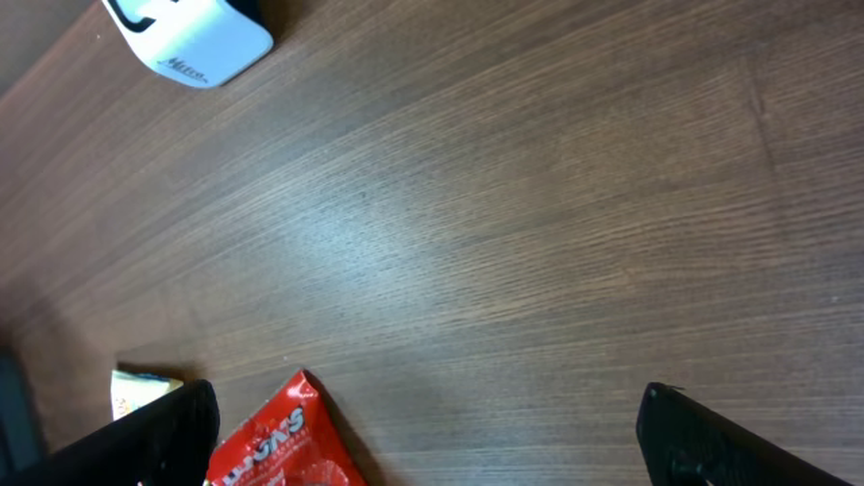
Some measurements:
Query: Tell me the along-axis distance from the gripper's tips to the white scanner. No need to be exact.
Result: about 10 inches
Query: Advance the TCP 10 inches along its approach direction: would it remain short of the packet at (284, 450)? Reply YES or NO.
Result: NO
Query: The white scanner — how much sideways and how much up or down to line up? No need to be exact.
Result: 6 inches left and 3 inches up
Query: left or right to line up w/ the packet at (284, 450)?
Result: left
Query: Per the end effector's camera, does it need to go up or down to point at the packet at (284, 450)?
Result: down
